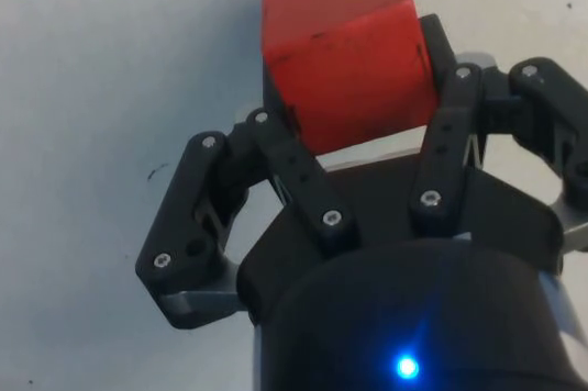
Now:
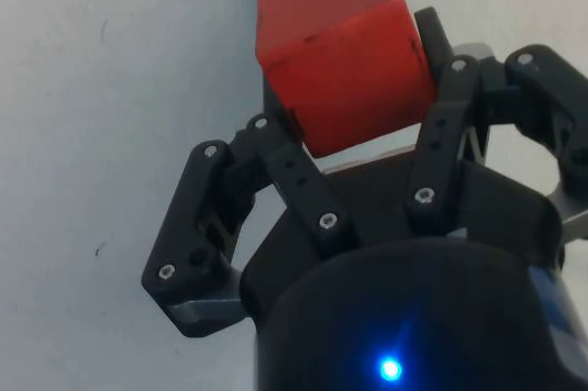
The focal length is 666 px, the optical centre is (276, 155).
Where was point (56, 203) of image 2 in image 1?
[131, 99]
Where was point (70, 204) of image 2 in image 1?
[149, 105]
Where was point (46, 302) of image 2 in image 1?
[59, 231]
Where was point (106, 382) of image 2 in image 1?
[90, 349]
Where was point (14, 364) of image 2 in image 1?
out of view
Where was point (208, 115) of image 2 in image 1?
hidden
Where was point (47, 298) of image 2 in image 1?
[63, 226]
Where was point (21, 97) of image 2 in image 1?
out of view
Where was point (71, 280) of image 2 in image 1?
[105, 209]
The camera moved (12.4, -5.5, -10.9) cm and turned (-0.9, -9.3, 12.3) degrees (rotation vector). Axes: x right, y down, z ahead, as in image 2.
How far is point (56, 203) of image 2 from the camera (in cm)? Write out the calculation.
Same point in image 1: (131, 99)
Lens distortion: small
With the camera's turn undone = (131, 99) rotated by (0.9, 9.3, -12.3) degrees = (231, 110)
Parallax in x = 231 − 56 = 175 px
Pixels from centre = 231 − 276 = -45 px
Depth = (focal length × move right − pixels from centre × move ahead) ÷ parallax = (666 × 12.4 − (-45) × (-10.9)) ÷ 175 = (8258.4 − 490.5) ÷ 175 = 7767.9 ÷ 175 = 44.4 cm
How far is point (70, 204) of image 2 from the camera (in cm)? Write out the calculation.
Same point in image 1: (149, 105)
Lens distortion: small
With the camera's turn undone = (149, 105) rotated by (0.9, 9.3, -12.3) degrees = (249, 112)
Parallax in x = 249 − 70 = 179 px
Pixels from centre = 249 − 276 = -27 px
Depth = (focal length × move right − pixels from centre × move ahead) ÷ parallax = (666 × 12.4 − (-27) × (-10.9)) ÷ 179 = (8258.4 − 294.3) ÷ 179 = 7964.1 ÷ 179 = 44.5 cm
